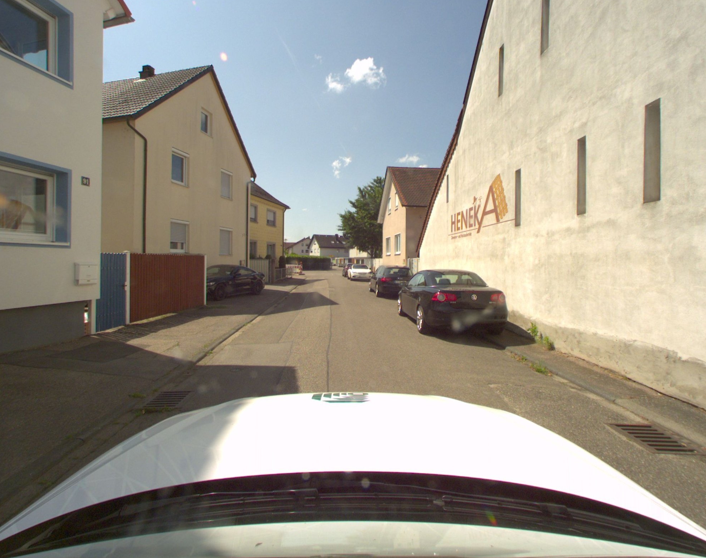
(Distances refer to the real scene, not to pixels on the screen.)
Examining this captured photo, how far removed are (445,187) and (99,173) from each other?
10.5 metres

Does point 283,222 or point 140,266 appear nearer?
point 140,266

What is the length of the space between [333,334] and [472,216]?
224 inches

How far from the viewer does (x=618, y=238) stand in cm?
503

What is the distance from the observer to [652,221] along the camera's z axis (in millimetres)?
4501

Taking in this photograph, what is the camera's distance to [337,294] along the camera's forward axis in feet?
54.6

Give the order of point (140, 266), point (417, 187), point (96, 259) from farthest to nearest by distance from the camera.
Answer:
1. point (417, 187)
2. point (140, 266)
3. point (96, 259)

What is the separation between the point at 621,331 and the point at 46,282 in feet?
29.5

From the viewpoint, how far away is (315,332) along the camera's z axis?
7.41 meters

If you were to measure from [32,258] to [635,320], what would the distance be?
29.8 ft

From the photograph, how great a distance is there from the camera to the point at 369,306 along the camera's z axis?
39.8 ft

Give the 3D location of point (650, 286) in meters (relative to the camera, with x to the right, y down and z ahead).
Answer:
(3.71, 0.08, 4.56)

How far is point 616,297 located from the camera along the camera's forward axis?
5.07 metres

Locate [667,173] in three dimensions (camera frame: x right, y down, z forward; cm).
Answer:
(374, -125, 429)

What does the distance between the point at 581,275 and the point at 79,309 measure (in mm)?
8960

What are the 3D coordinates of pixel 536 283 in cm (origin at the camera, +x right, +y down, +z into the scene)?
(359, 8, 704)

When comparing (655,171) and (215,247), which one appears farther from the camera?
(215,247)

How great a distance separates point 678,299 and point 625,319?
807 mm

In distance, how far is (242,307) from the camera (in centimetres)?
1169

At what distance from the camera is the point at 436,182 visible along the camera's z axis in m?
13.5

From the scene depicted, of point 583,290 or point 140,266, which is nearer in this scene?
point 583,290

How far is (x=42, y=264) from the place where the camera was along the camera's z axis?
558cm

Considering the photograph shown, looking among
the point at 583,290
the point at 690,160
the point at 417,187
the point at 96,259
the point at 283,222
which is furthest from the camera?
the point at 283,222
